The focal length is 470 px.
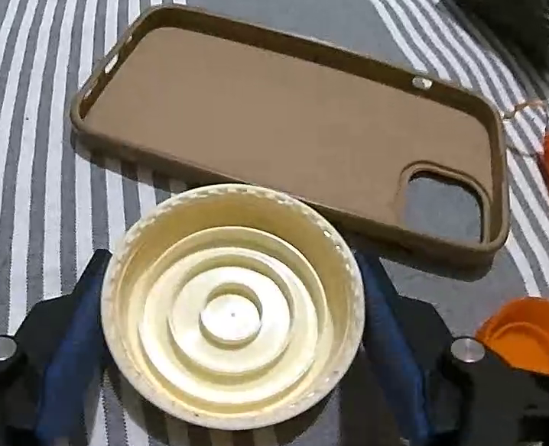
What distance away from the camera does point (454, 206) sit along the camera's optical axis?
0.153 meters

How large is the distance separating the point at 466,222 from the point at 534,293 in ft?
0.114

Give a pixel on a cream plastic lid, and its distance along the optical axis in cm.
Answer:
[232, 308], 11.0 cm

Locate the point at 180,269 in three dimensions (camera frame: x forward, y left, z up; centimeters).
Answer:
(11.3, 2.2, -1.1)

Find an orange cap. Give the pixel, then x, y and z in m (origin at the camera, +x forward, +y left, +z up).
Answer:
[531, 333], at (0.129, -0.079, -0.037)

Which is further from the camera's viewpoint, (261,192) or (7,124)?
(7,124)

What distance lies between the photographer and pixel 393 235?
0.448ft

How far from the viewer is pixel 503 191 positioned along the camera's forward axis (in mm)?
149

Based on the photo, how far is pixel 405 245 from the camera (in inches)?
5.46

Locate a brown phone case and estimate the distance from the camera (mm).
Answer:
[291, 121], 159 mm

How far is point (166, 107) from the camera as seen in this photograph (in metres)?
0.155

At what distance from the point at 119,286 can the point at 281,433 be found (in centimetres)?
5.4

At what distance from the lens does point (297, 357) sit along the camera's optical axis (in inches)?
4.22

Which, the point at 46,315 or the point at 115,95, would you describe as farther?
the point at 115,95

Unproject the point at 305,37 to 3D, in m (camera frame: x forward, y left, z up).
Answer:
(0.173, -0.013, 0.071)

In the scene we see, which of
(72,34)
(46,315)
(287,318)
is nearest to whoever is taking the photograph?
(46,315)

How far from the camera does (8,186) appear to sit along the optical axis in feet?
0.431

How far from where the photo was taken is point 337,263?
11.2 cm

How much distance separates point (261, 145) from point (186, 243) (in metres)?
0.051

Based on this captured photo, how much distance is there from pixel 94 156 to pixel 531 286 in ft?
0.494
